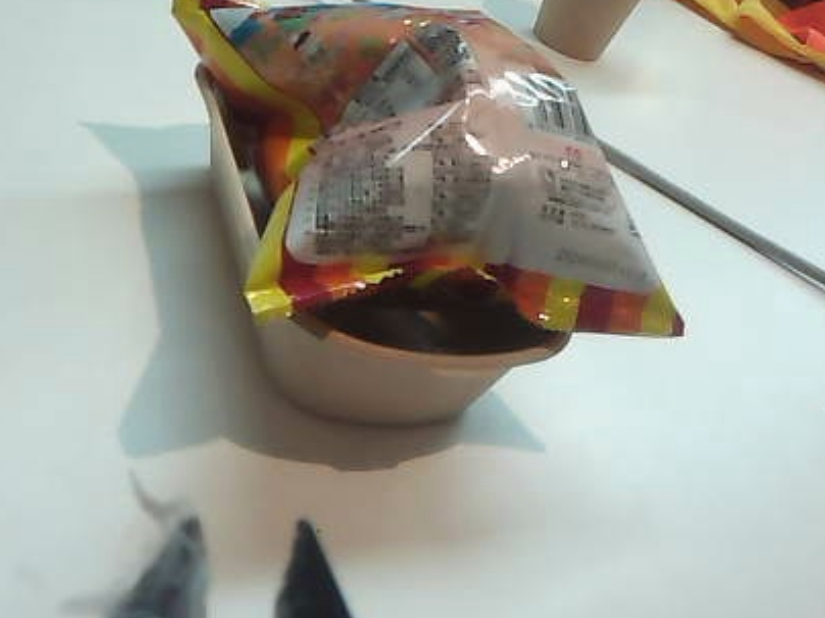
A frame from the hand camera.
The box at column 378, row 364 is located 178 mm from the end effector's fingertips.
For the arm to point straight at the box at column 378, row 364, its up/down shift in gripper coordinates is 98 mm down.
